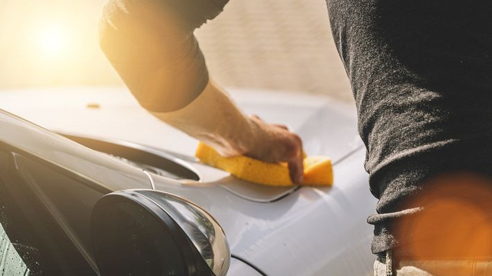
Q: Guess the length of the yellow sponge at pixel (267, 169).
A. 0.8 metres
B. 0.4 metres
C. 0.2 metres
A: C.
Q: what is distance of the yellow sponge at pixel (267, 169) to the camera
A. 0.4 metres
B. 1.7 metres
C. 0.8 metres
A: B.
